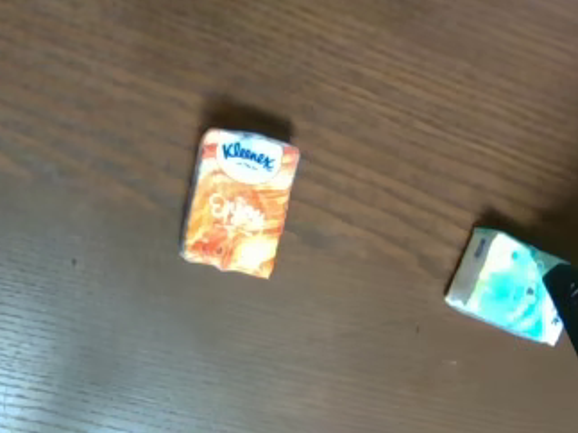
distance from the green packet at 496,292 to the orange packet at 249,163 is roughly 173 mm
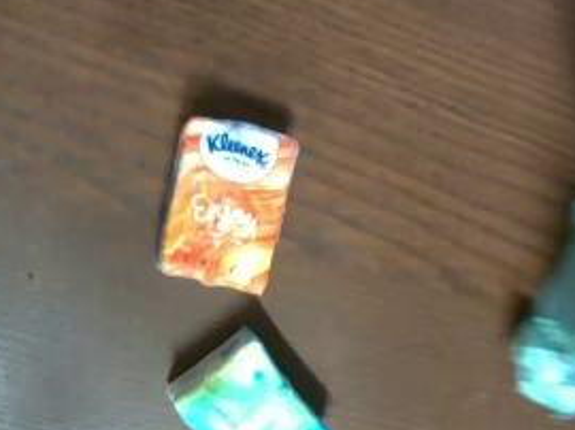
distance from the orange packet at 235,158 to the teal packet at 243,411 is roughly 119 mm
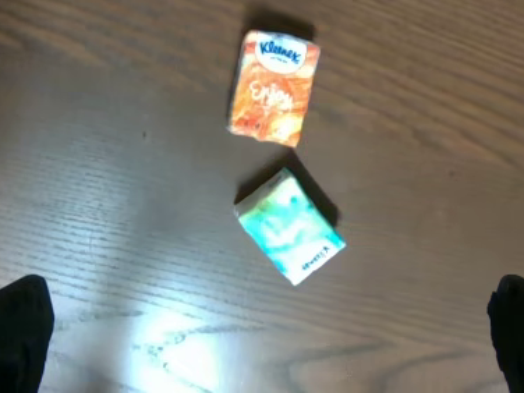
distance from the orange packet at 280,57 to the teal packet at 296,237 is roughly 131 mm
